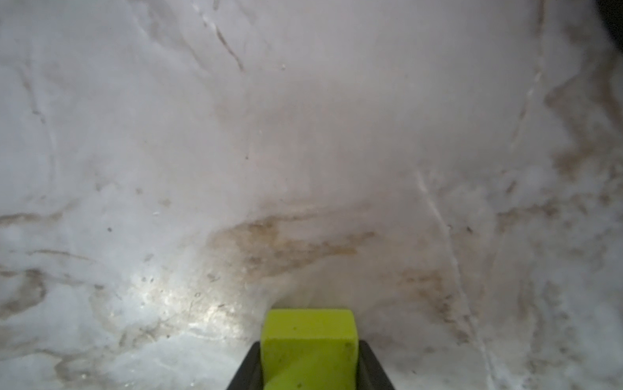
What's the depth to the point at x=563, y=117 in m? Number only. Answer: 0.084
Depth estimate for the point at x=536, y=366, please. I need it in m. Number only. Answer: 0.096
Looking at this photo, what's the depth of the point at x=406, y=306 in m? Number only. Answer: 0.093
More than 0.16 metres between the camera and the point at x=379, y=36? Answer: No
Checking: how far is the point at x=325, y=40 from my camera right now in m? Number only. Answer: 0.081
